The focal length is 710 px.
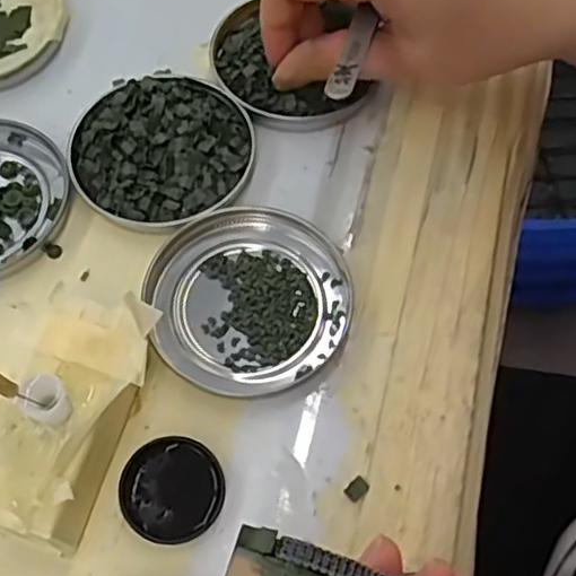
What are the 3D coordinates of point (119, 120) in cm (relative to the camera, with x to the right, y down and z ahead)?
(-7.2, -7.2, 30.3)

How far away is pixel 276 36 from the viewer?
12.05 inches

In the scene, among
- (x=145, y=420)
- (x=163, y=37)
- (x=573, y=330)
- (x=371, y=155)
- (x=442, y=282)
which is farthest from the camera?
(x=573, y=330)

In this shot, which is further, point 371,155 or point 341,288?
point 371,155

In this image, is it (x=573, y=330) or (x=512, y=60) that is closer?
(x=512, y=60)

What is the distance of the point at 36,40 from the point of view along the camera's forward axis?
340mm

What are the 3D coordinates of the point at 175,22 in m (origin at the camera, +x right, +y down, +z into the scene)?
(-0.056, -0.133, 0.356)

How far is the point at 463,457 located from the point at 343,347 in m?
0.058

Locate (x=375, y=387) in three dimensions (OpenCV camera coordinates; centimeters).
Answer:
(3.2, 3.7, 26.8)

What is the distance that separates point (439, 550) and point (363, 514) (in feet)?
0.091

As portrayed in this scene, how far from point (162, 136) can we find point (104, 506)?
15.3 cm

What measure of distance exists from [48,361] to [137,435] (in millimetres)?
45

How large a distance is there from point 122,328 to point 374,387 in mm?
96

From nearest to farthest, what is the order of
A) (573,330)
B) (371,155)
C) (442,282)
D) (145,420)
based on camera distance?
(145,420), (442,282), (371,155), (573,330)

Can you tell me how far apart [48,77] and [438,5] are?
18.2cm

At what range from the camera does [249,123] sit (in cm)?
31.4

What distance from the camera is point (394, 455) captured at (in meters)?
0.257

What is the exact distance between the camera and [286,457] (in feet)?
0.839

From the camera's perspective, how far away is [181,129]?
0.304m

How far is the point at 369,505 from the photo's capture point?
24.8cm

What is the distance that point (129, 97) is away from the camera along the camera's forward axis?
1.015ft

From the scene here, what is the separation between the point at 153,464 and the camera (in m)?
0.252

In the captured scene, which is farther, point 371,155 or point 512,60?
point 371,155
